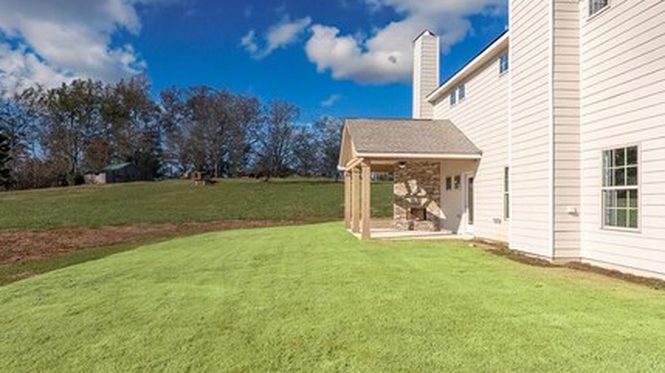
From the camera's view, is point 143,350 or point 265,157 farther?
point 265,157

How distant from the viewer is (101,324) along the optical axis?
14.3 feet

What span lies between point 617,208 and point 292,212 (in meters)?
18.6

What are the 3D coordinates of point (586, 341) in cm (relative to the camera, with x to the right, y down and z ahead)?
(222, 136, 370)

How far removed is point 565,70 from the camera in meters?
8.04

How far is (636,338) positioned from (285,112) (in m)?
59.6

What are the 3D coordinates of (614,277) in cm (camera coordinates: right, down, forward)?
(437, 143, 660)

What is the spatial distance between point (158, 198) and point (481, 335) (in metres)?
30.4

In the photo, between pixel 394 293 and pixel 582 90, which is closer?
pixel 394 293

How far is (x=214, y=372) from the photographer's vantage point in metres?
3.12

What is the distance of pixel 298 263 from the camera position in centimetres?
804

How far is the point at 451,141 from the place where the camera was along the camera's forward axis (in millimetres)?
12763

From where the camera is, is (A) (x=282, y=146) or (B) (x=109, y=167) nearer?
(B) (x=109, y=167)

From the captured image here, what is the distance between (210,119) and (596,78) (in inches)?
2110

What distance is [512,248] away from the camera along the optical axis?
30.5ft

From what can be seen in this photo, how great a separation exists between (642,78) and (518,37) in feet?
10.3

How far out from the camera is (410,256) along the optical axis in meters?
8.90

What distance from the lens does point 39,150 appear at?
50508 mm

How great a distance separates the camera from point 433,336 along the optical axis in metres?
3.85

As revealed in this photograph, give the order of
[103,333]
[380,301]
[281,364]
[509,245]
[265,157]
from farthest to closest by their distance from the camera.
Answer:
1. [265,157]
2. [509,245]
3. [380,301]
4. [103,333]
5. [281,364]

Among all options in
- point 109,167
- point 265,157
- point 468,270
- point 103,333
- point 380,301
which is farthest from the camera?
point 265,157

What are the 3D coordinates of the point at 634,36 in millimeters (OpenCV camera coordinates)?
(4738, -2351, 6793)

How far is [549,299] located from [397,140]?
815cm
